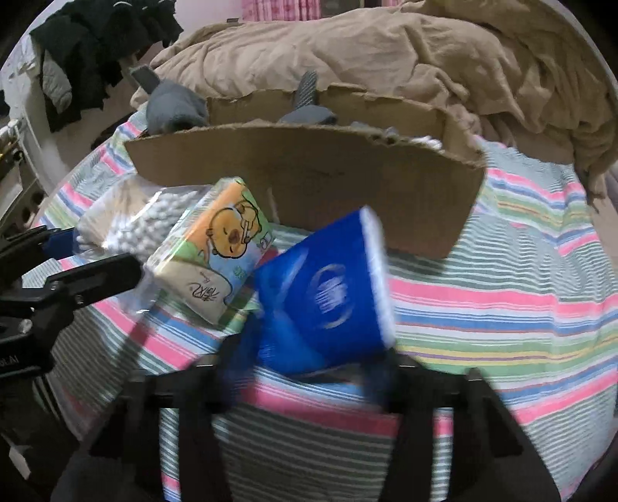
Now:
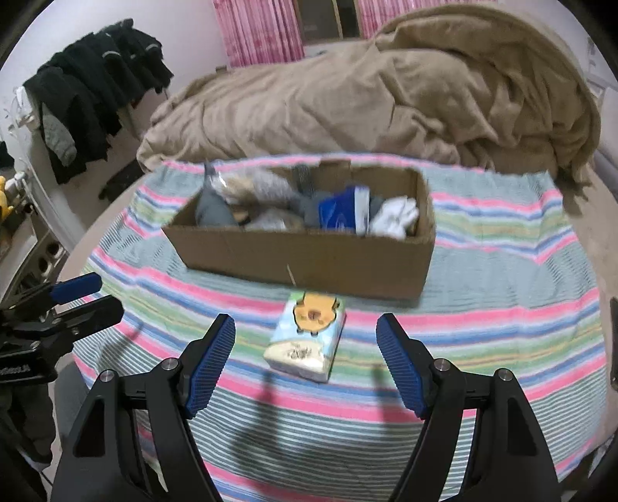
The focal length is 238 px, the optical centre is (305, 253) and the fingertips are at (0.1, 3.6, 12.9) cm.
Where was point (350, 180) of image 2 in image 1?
[364, 110]
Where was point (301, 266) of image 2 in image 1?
[288, 188]
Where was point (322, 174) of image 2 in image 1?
[329, 100]
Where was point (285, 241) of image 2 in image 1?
[269, 146]
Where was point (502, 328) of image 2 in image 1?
[535, 318]
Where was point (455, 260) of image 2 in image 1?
[481, 227]
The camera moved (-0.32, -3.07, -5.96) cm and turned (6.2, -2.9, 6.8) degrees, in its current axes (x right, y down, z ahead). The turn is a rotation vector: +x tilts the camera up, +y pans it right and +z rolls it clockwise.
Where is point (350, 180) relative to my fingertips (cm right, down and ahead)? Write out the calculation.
Same point in image 1: (364, 110)
Lens distortion: too large to triangulate
Estimated depth ≈ 25.0 cm
Right of the camera ≈ 5.0 cm
Down from the camera ≈ -8.0 cm
From the fingertips = (right, down, depth) − fingertips = (5.0, -8.0, 25.0) − (0.1, 3.6, 12.9) = (4.9, -11.6, 12.1) cm
If I closed now, would that point be between the fingertips? no
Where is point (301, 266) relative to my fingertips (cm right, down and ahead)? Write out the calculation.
Same point in image 1: (288, 188)
Lens distortion: small
With the camera's turn undone = (288, 188) rotated by (-6.2, 2.9, -6.8) degrees = (294, 217)
Shift in y = 217 − 266 = -49 px
Pixels from centre = 217 − 253 = -36 px
Depth = (focal length × move down − pixels from centre × move ahead) / shift = (238 × (-3.07) − (-36) × (-5.96)) / (-49) = (-730.66 − 214.56) / (-49) = -945.22 / (-49) = 19.3 cm
Right of the camera = (x − centre x) × depth / focal length = (301 − 305) × 19.3 / 238 = -0.3 cm
Down from the camera = (y − centre y) × depth / focal length = (266 − 253) × 19.3 / 238 = 1.1 cm
From the fingertips = (right, down, depth) − fingertips = (-0.3, 1.1, 19.3) − (0.1, 3.6, 12.9) = (-0.4, -2.5, 6.4) cm
If I closed now, would that point be between the fingertips? no
